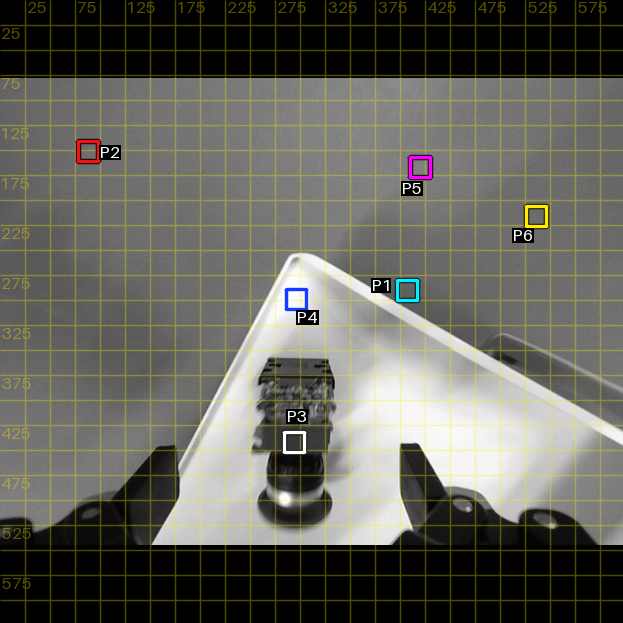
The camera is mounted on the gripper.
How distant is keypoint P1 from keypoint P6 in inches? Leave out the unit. 4.1
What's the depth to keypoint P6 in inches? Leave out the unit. 10.5
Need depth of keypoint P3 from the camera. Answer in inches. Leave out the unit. 7.4
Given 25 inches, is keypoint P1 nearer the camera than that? Yes.
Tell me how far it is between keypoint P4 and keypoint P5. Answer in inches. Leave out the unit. 4.9
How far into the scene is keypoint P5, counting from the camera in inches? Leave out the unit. 10.1
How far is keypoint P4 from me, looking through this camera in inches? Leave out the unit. 10.7
